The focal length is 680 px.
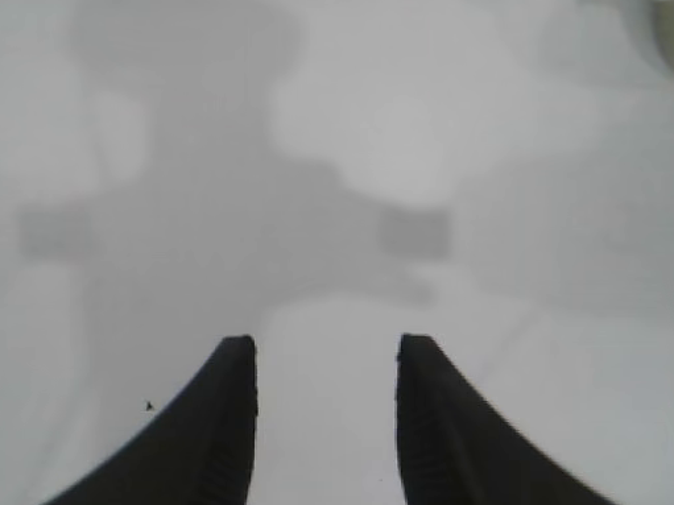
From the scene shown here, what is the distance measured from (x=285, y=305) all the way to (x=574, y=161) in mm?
133

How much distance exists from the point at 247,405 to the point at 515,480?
0.151 feet

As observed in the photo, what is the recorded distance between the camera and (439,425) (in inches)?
3.60

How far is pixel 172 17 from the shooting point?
10.37 inches

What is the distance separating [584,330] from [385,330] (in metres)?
0.09

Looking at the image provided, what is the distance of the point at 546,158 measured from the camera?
0.917ft

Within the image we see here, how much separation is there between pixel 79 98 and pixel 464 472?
0.24 meters

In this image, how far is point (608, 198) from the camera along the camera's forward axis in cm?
28.4

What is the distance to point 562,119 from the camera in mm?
277

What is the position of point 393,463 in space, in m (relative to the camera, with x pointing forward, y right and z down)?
(0.303, 0.025, 0.093)

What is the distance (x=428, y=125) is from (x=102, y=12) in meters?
0.14

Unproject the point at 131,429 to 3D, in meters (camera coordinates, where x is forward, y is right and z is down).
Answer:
(0.296, -0.089, 0.076)

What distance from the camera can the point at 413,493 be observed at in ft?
0.36

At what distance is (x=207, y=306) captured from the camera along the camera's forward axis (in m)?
0.29

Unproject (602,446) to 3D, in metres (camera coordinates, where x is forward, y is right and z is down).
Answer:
(0.305, 0.116, 0.085)

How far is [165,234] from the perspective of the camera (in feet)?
0.92

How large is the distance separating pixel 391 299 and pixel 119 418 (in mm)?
127

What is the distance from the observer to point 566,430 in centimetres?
30.3
